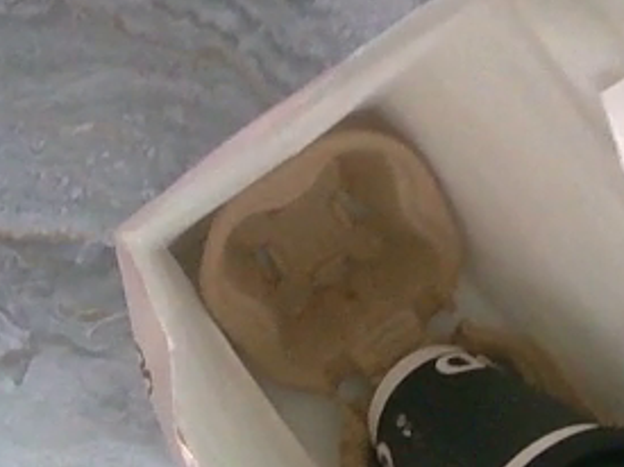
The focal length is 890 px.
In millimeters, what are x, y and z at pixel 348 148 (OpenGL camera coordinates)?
(15, 35, -362)

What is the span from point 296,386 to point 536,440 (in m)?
0.125

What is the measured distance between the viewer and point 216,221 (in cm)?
35.3

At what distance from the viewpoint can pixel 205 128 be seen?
1.401 ft

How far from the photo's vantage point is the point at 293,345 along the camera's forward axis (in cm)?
39.0

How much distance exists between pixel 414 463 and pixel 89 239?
0.179 m

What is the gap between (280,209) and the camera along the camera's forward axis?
0.367 m

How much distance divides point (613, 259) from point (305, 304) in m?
0.159

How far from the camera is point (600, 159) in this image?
24.1 cm

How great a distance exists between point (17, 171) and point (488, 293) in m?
0.219

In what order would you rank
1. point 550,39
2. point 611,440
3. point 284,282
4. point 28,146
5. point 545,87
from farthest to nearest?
point 28,146 > point 284,282 > point 611,440 > point 545,87 > point 550,39

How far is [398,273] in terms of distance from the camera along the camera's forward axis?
401mm

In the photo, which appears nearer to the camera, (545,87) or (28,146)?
(545,87)

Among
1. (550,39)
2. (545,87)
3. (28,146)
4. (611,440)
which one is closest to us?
(550,39)

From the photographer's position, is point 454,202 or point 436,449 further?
point 454,202

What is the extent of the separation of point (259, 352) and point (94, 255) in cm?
9.4

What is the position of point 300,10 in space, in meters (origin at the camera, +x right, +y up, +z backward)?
(-0.005, 0.110, -0.435)

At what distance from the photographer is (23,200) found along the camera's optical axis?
41.3 cm

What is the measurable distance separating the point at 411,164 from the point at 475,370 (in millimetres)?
88

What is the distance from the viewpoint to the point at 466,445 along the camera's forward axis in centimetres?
31.8

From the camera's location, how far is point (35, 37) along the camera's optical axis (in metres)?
0.418

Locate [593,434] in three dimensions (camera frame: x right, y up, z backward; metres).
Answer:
(0.094, -0.067, -0.294)

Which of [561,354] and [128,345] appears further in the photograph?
[128,345]
